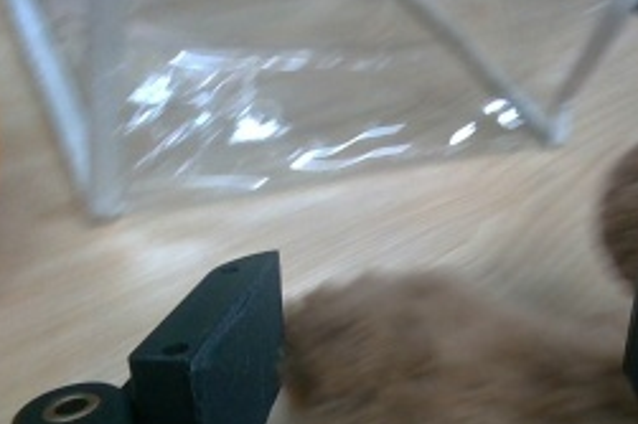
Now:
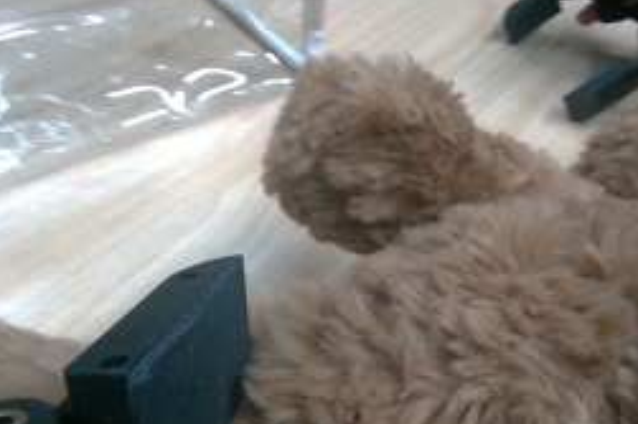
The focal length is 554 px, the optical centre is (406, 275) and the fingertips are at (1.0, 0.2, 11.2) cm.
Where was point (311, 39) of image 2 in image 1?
[562, 107]
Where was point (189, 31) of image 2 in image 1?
[447, 83]
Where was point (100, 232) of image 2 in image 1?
[382, 235]
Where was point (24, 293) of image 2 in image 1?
[325, 272]
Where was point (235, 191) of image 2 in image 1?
[488, 223]
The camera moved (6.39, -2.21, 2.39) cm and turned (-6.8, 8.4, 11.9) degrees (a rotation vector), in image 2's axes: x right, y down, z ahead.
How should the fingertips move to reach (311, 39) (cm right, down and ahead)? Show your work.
Same point in image 1: (562, 107)
Lens distortion: small
Corrected for the turn = (562, 107) rotated by (6.8, -8.4, -11.9) degrees = (438, 17)
Parallax in x = 438 − 311 = 127 px
Pixels from centre = 438 − 406 = 32 px
Depth = (focal length × move right − pixels from centre × move ahead) / parallax = (554 × 6.39 − 32 × 2.39) / 127 = (3540.06 − 76.48) / 127 = 3463.58 / 127 = 27.3 cm
Right of the camera = (x − centre x) × depth / focal length = (311 − 406) × 27.3 / 554 = -4.7 cm
Down from the camera = (y − centre y) × depth / focal length = (39 − 275) × 27.3 / 554 = -11.6 cm
Offset = (right, down, depth) − fingertips = (-4.7, -11.6, 27.3) − (1.0, 0.2, 11.2) = (-5.7, -11.8, 16.1) cm
If I closed now, would that point be between the fingertips? no
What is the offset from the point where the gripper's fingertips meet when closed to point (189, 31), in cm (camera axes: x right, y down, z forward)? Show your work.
Same point in image 1: (447, 83)
Lens distortion: small
Corrected for the turn = (447, 83) rotated by (6.8, -8.4, -11.9) degrees = (316, 9)
Parallax in x = 316 − 189 = 127 px
Pixels from centre = 316 − 406 = -90 px
Depth = (focal length × move right − pixels from centre × move ahead) / parallax = (554 × 6.39 − (-90) × 2.39) / 127 = (3540.06 − (-215.1)) / 127 = 3755.16 / 127 = 29.6 cm
Right of the camera = (x − centre x) × depth / focal length = (189 − 406) × 29.6 / 554 = -11.6 cm
Down from the camera = (y − centre y) × depth / focal length = (31 − 275) × 29.6 / 554 = -13.0 cm
Offset = (right, down, depth) − fingertips = (-11.6, -13.0, 29.6) − (1.0, 0.2, 11.2) = (-12.6, -13.2, 18.4) cm
If I closed now, would that point be between the fingertips? no
